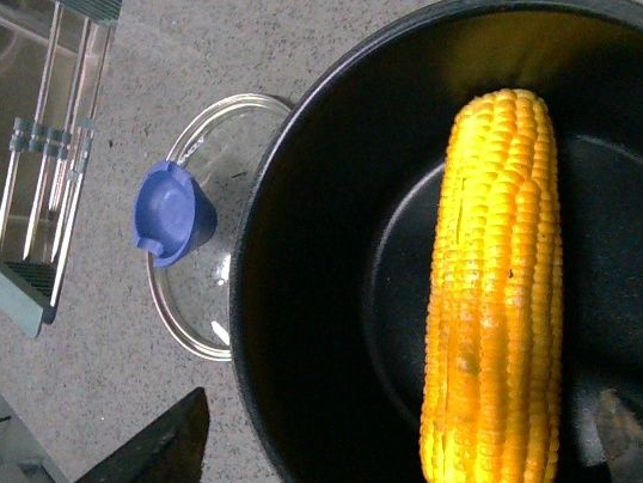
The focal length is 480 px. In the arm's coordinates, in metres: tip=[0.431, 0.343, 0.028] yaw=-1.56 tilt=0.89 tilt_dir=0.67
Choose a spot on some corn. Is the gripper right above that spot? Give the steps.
Corn: pixel (489, 441)
Where the gripper would land: (509, 385)
Gap right in the image: about -0.007 m
Gap up in the image: about -0.020 m
Image right, in the arm's axes = (cos(yaw), sin(yaw)) = (cos(-1.56), sin(-1.56)) = (0.011, -1.000)
Image up, in the arm's axes = (-sin(yaw), cos(yaw)) = (1.000, 0.011)
Move = gap right * image right + gap up * image up = -0.007 * (0.011, -1.000) + (-0.020) * (1.000, 0.011) = (-0.020, 0.007) m
Goal = tip + move = (0.431, 0.343) + (-0.020, 0.007) = (0.411, 0.350) m
Length of the move = sqrt((-0.020)^2 + 0.007^2) = 0.021 m
Lined up (within 0.02 m)? 0.021 >= 0.02, so no
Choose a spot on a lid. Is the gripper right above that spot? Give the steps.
Lid: pixel (210, 166)
Where the gripper would land: (509, 385)
Gap right in the image: about -0.211 m
Gap up in the image: about 0.136 m
Image right, in the arm's axes = (cos(yaw), sin(yaw)) = (cos(-1.56), sin(-1.56)) = (0.011, -1.000)
Image up, in the arm's axes = (-sin(yaw), cos(yaw)) = (1.000, 0.011)
Move = gap right * image right + gap up * image up = -0.211 * (0.011, -1.000) + 0.136 * (1.000, 0.011) = (0.134, 0.212) m
Goal = tip + move = (0.431, 0.343) + (0.134, 0.212) = (0.565, 0.555) m
Length of the move = sqrt(0.134^2 + 0.212^2) = 0.251 m
Lined up (within 0.02 m)? 0.251 >= 0.02, so no
